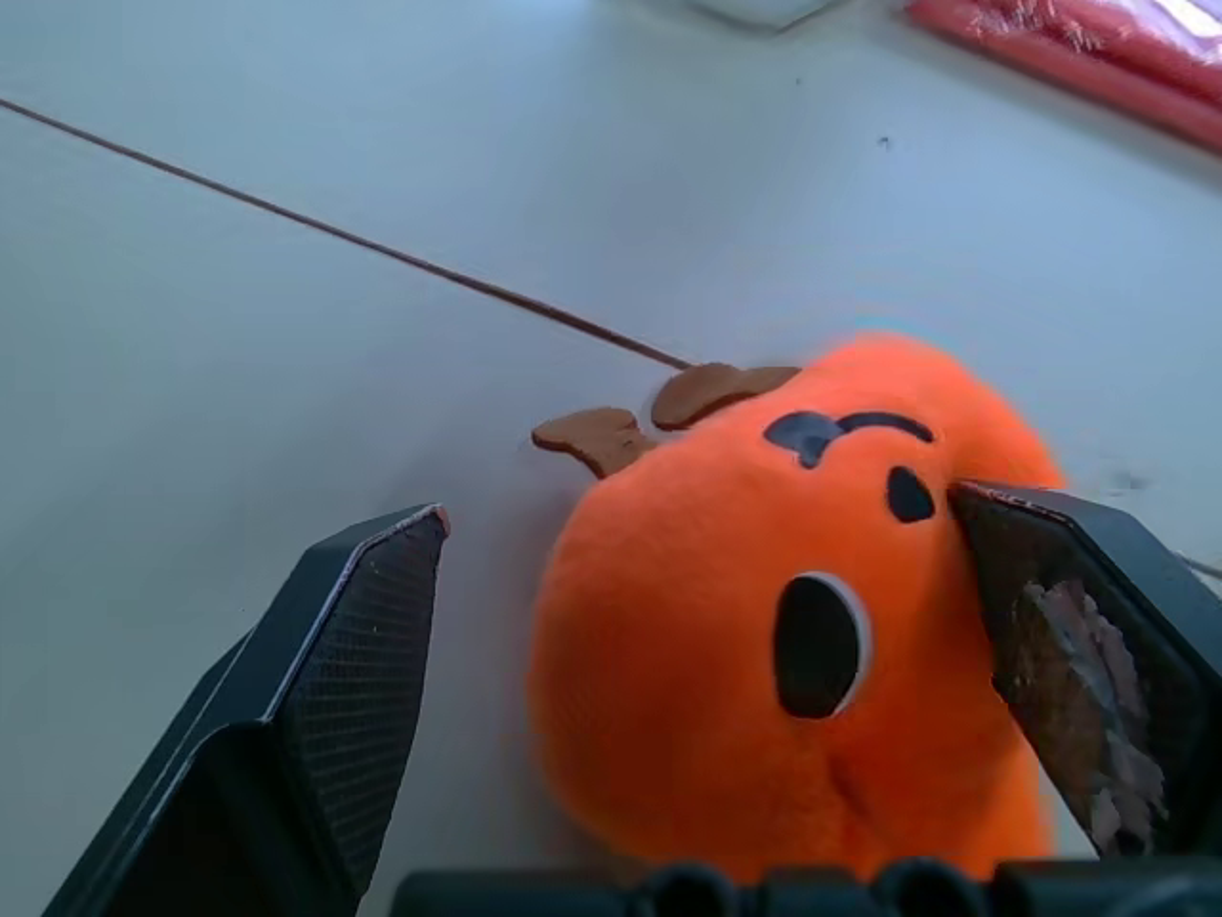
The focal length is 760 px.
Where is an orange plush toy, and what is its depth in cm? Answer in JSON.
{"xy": [764, 593], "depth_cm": 9.1}
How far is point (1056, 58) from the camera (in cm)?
25.6
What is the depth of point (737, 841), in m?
0.084
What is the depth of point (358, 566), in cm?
7.7
